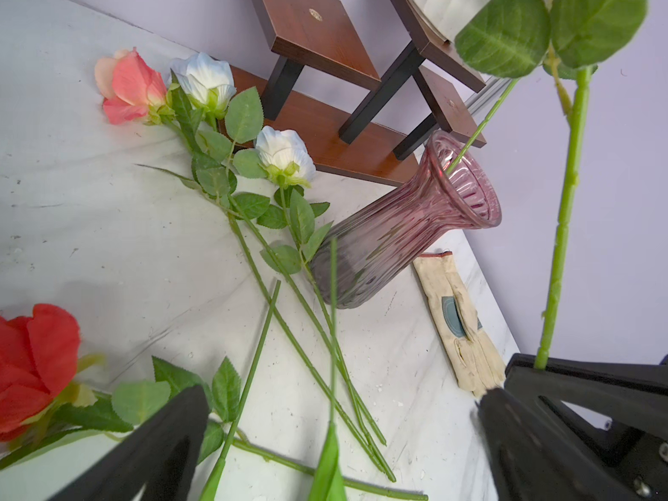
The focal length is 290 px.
### left or right of the gripper, the green stem seen at (583, 76)?
A: left B: right
B

### Which way is the slim ribbed vase, left or right of the gripper jaws?
A: left B: right
B

### Give the vertical distance between the gripper's pointing direction and the green stem seen at (583, 76) in the hand-mounted camera view.
A: down by 9.1 cm B: up by 9.1 cm
B

